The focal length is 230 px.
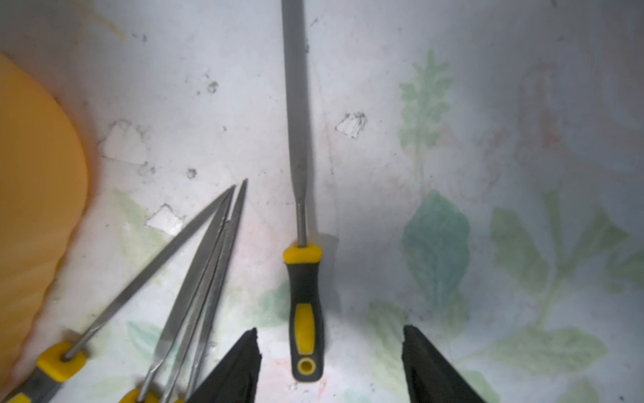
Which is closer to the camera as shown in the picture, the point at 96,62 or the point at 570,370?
the point at 96,62

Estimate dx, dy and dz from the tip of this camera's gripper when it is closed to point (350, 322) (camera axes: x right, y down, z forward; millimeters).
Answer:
(13, 4, 19)

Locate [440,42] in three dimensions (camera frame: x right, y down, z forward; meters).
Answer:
(0.048, -0.063, 0.092)

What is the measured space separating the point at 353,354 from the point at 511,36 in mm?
151

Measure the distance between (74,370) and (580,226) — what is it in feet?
0.829

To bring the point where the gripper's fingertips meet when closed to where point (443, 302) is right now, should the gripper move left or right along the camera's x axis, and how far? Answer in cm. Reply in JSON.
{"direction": "right", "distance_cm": 5.9}

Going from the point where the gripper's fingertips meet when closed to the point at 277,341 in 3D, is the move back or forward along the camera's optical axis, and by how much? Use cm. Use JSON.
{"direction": "forward", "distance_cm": 2.1}

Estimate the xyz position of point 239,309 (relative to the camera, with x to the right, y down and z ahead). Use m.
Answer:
(-0.042, 0.048, 0.114)

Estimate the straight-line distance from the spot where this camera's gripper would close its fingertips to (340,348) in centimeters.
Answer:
2.9

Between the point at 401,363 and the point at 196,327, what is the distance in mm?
107

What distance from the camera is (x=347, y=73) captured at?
0.310ft

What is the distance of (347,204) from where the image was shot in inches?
4.10

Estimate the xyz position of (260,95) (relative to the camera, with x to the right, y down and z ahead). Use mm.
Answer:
(-26, -44, 96)

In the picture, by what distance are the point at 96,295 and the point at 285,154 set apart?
0.380 feet

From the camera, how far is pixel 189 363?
0.391 feet

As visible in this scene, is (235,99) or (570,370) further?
(570,370)

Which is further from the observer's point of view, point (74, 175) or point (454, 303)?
point (454, 303)

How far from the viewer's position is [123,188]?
10.3cm

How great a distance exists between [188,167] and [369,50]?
0.091 m

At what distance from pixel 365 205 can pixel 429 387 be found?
64mm

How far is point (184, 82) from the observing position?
9.5 centimetres

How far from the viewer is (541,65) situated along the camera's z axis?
0.093 metres

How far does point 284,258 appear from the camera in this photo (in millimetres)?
105

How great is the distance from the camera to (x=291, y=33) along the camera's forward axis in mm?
92

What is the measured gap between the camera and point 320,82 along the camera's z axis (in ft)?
0.313
